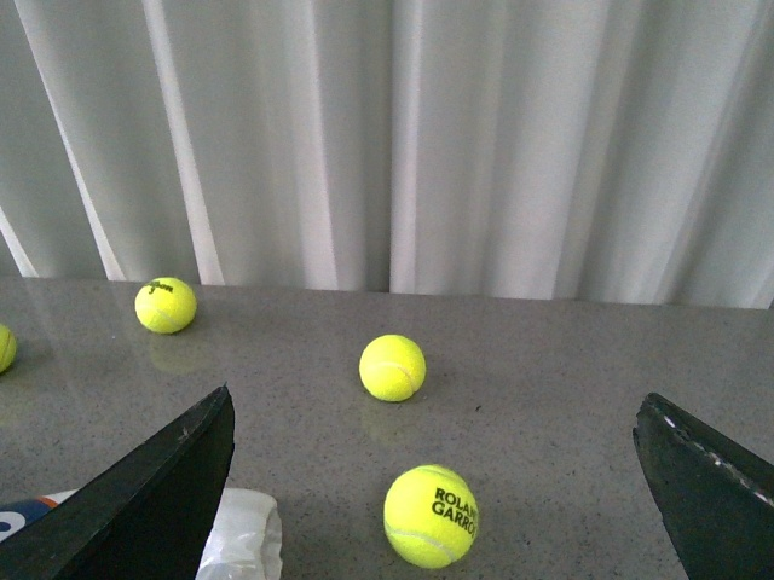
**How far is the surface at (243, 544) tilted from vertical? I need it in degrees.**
79 deg

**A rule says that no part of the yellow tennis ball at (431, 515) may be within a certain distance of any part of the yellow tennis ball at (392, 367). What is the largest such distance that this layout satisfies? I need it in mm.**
122 mm

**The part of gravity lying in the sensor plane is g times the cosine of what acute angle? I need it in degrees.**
30 deg

